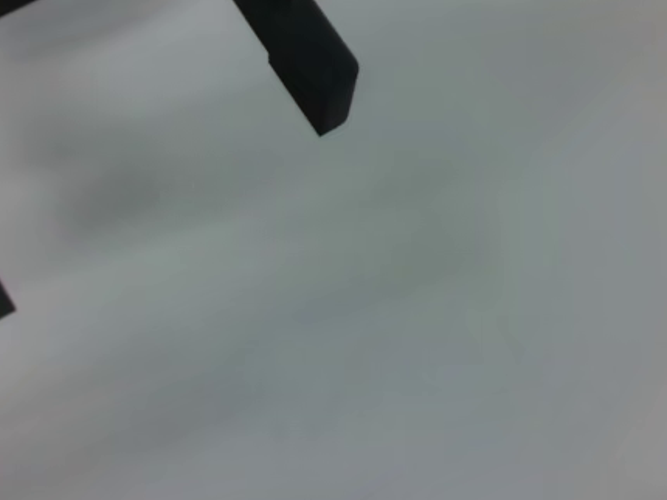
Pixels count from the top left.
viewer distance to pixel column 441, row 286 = 23.3 centimetres
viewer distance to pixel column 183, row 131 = 26.6 centimetres
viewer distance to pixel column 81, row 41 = 28.3 centimetres
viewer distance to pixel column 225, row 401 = 22.6 centimetres
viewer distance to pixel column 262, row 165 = 25.7 centimetres
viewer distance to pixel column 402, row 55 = 27.1 centimetres
